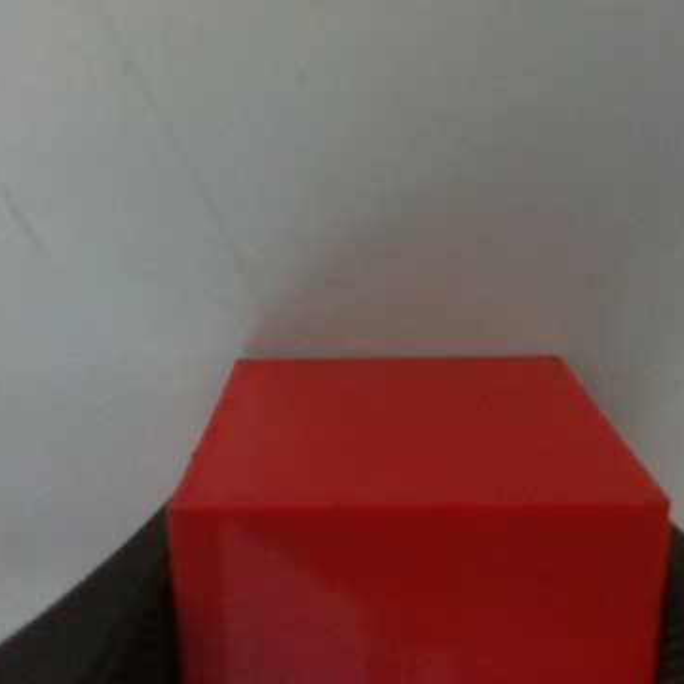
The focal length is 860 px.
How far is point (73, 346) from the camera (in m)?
0.133
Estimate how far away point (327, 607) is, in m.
0.088
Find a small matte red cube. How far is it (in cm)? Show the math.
Pixel: (420, 504)
Opposite edges: (169, 524), (667, 518)
Apparent size = sqrt((667 - 169)^2 + (524 - 518)^2) = 498 px
Actual size: about 5.0 cm
Distance from the camera = focal length * actual size / apparent size = 860 * 5.0 / 498 = 8.6 cm
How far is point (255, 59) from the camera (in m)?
0.120
